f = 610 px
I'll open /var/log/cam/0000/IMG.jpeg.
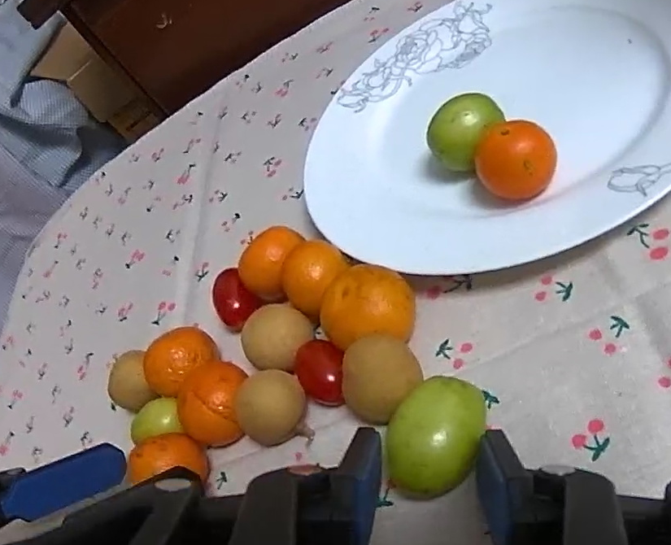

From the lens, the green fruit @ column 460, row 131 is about 22.9 centimeters away.
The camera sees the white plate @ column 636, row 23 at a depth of 24.0 centimeters.
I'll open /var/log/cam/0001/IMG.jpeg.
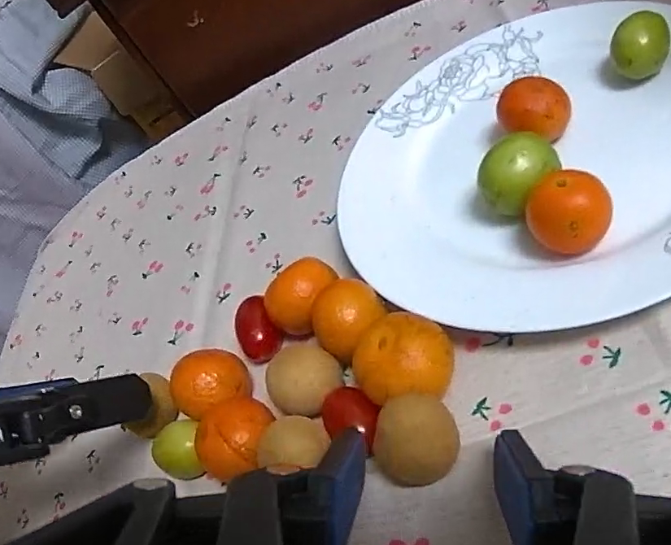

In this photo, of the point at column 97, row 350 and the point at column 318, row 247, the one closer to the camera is the point at column 318, row 247.
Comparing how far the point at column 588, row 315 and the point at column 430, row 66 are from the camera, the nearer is the point at column 588, row 315.
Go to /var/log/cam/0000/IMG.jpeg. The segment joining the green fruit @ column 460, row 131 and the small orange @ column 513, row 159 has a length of 3.2 centimeters.
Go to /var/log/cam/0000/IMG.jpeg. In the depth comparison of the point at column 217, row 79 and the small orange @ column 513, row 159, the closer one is the small orange @ column 513, row 159.
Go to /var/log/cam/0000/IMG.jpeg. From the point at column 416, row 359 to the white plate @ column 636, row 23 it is 19.0 centimeters.
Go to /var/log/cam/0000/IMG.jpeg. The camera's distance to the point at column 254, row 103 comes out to 40.7 centimeters.
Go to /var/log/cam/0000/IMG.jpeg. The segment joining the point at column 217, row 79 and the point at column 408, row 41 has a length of 22.8 centimeters.
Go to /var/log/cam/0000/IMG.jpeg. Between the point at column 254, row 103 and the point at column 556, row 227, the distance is 27.1 centimeters.
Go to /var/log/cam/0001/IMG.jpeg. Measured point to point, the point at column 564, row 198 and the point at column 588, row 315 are 4.1 centimeters apart.
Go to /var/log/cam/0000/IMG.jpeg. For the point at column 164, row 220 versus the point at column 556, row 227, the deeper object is the point at column 164, row 220.
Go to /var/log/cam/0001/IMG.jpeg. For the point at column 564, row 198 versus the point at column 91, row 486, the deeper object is the point at column 91, row 486.
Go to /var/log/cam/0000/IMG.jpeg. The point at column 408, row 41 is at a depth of 32.3 centimeters.
